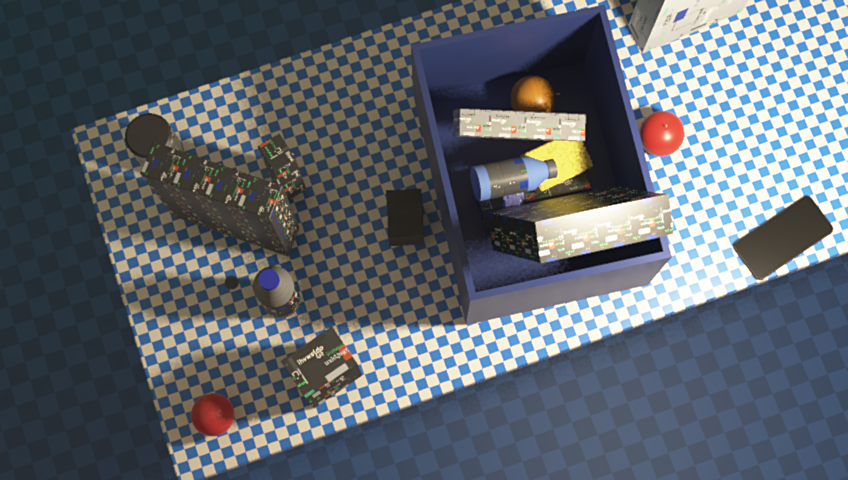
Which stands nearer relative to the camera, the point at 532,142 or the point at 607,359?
the point at 532,142

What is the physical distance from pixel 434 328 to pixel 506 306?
0.488 feet

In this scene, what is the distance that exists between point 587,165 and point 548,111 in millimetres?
125

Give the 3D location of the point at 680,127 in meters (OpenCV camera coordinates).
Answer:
(0.412, -0.181, 2.148)

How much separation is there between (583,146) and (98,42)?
1.58m

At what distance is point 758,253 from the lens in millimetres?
2154

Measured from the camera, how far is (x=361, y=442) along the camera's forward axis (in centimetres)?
302.0

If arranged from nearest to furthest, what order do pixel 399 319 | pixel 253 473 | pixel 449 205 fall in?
pixel 449 205 < pixel 399 319 < pixel 253 473

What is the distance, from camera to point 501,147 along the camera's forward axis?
220.0 cm

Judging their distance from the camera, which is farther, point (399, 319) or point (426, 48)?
point (399, 319)

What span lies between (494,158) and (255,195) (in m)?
0.46

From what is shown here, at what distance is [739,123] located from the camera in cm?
221.1

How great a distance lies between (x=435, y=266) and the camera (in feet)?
7.09

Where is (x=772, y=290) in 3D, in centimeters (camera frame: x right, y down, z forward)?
(80.5, 11.7, 309.3)

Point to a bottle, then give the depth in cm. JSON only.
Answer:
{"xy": [511, 176], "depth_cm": 198.4}

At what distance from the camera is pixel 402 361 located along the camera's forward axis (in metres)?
2.13

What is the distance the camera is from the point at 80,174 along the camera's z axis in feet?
10.37

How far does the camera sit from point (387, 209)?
2.11m
